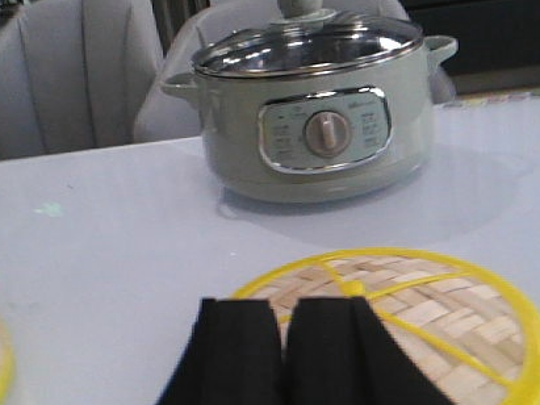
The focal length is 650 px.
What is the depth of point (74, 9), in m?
1.55
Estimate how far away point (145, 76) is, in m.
1.41
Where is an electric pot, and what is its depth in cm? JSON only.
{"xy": [314, 104], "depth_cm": 56.4}
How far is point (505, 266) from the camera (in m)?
0.49
